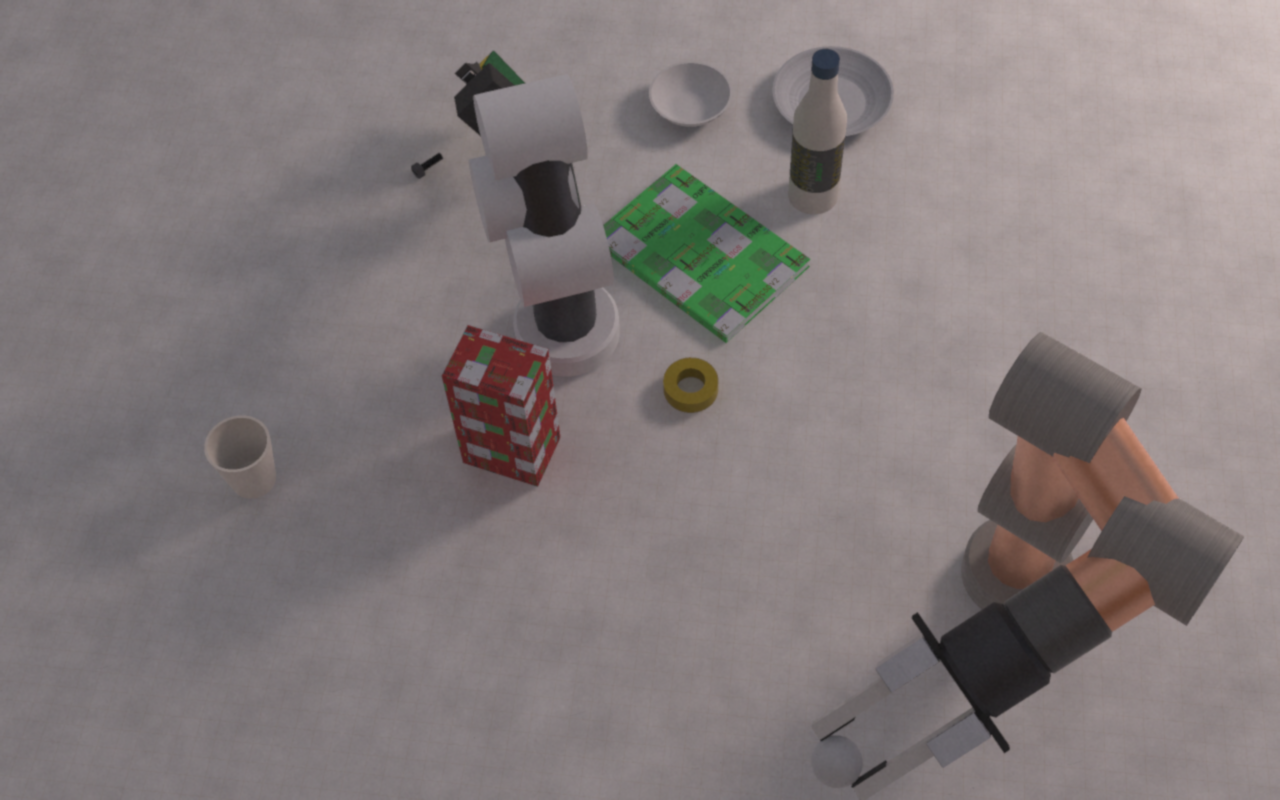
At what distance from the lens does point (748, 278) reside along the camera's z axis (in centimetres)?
187.8

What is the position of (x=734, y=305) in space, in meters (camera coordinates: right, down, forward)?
(0.107, -0.107, 1.858)

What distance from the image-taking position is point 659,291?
188.6cm

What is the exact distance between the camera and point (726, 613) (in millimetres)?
1674

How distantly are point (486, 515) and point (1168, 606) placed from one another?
2.434ft

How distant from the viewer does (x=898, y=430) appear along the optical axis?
178.3cm

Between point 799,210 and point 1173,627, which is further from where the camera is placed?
point 799,210

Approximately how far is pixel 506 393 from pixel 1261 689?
2.624 ft

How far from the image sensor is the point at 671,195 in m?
1.945

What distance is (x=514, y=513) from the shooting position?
174.3 centimetres

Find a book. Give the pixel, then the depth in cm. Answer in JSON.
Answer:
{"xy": [702, 252], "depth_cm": 189.9}

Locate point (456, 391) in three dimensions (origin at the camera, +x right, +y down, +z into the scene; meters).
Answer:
(-0.184, -0.009, 1.644)

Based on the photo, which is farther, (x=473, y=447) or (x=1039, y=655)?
(x=473, y=447)

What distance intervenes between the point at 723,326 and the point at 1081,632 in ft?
2.193

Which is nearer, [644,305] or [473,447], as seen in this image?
[473,447]

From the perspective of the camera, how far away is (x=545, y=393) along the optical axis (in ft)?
5.509

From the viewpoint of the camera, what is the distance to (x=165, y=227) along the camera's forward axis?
1962mm

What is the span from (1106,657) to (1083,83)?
2.529 feet
